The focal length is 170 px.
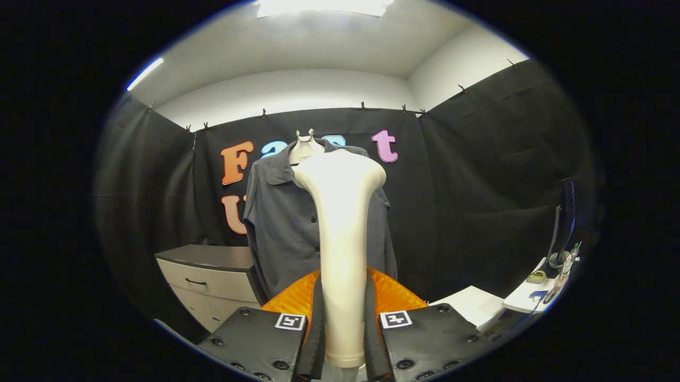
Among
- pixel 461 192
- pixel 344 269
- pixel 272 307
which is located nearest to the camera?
pixel 272 307

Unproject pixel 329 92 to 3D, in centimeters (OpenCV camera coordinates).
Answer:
(-14.1, -123.4, 145.5)

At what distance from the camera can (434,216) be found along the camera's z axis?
4.202ft

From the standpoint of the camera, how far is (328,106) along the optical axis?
4.644 feet

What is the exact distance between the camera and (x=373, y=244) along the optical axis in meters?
0.508

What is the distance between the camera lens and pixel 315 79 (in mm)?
1454

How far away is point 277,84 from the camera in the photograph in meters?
1.362

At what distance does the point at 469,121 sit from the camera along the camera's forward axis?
883 millimetres

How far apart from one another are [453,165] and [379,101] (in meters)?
1.090

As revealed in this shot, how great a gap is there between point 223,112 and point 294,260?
67.79 inches

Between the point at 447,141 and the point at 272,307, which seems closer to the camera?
the point at 272,307

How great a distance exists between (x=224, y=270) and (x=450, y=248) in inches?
57.27

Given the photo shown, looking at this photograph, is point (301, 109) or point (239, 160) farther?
point (301, 109)

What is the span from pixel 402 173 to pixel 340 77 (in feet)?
4.763

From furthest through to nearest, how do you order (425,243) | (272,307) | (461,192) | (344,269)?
(425,243)
(461,192)
(344,269)
(272,307)

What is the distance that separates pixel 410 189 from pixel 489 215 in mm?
657

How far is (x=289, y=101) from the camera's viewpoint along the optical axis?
1354 millimetres

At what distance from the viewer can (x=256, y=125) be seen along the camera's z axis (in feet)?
3.930

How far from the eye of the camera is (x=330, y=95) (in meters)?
1.448

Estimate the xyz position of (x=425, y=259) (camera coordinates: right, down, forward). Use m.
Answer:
(0.673, 0.580, 1.241)

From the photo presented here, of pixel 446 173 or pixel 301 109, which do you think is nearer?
pixel 446 173

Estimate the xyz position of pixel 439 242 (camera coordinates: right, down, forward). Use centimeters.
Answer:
(79.4, 42.6, 124.1)

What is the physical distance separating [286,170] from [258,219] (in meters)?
0.200
